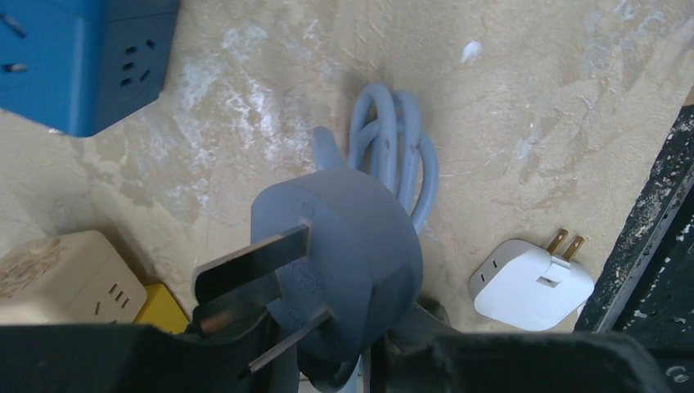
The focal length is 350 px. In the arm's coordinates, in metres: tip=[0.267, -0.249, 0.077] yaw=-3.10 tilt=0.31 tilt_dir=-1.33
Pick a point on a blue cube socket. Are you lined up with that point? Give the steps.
Blue cube socket: at (85, 48)
Spot straight below the gripper: (344, 187)
Offset right in the picture: about -0.078 m
Offset up in the picture: about 0.080 m
Picture right, in the arm's axes = (cos(yaw), sin(yaw)) = (cos(-3.10), sin(-3.10)) = (-0.999, -0.042)
Picture up, in the arm's axes = (-sin(yaw), cos(yaw)) = (0.042, -0.999)
Move = offset right * picture right + offset up * picture up = -0.078 * (-0.999, -0.042) + 0.080 * (0.042, -0.999) = (0.081, -0.077) m
New position = tip + move = (0.267, -0.249) + (0.081, -0.077) = (0.348, -0.326) m
Length of the move = sqrt(0.081^2 + (-0.077)^2) = 0.112 m
Lined up (within 0.02 m)? 0.112 >= 0.02, so no
